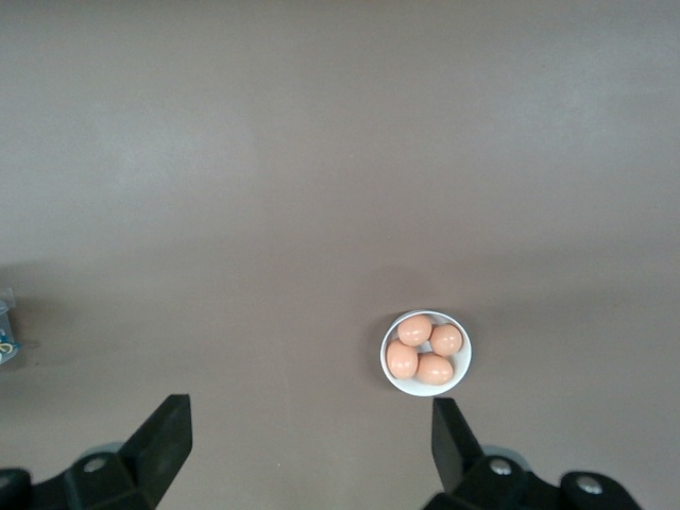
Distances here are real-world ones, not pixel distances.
The distance of the point at 233,188 from the point at 604,112 is about 49.1 centimeters.
Looking through the camera, the point at 442,226 is about 55.1 centimeters away.
The point at 51,149 is at a depth of 54.7 centimeters.
The actual distance between the point at 542,163 and the point at 50,208 is close to 66.6 centimeters.
The actual distance between the point at 51,149 and the point at 529,86 is close to 63.4 centimeters.
The depth of the point at 50,208 is 56.1 centimeters.
